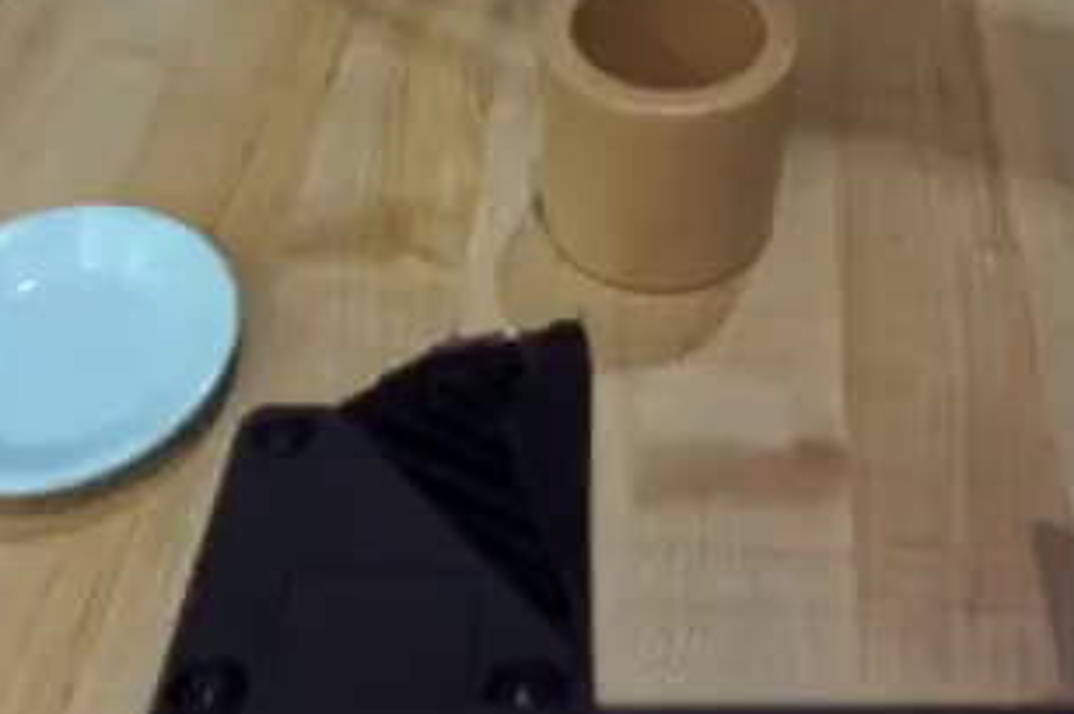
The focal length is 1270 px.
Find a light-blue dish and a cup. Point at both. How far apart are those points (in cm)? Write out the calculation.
Light-blue dish: at (57, 348), depth ≈ 28.5 cm
Cup: at (669, 120), depth ≈ 26.4 cm
Gap across the image ≈ 14.4 cm
Depth gap = 28.5 − 26.4 = 2.1 cm
Straight-line distance = √(gap across the image² + depth gap²) = √(14.4² + 2.1²) = 14.6 cm
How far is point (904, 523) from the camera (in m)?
0.263
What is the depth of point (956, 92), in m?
0.352
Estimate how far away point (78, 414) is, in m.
0.273
